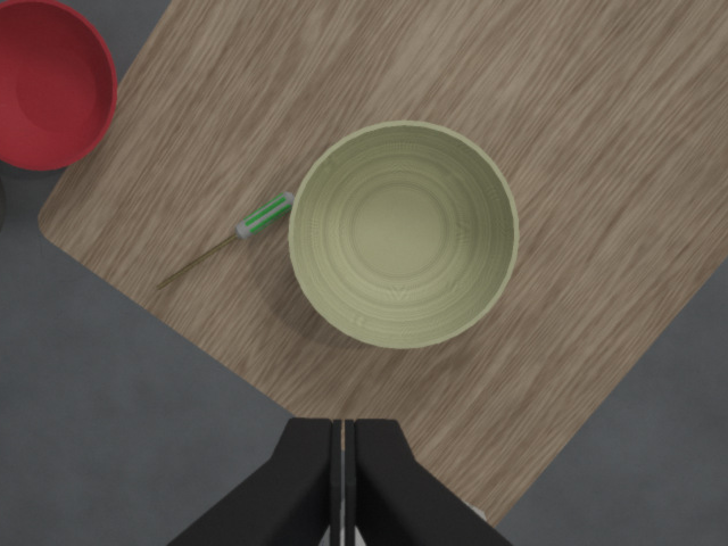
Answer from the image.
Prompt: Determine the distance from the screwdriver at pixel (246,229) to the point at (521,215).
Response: approx. 7.4 inches

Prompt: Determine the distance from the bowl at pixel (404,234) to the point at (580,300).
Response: approx. 5.1 inches

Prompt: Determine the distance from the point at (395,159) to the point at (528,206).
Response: approx. 3.8 inches

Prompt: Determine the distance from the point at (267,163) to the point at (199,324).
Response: approx. 5.0 inches

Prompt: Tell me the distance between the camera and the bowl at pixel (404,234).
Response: approx. 17.9 inches

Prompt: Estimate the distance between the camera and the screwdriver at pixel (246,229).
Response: approx. 17.6 inches

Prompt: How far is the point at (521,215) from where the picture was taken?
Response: approx. 18.0 inches

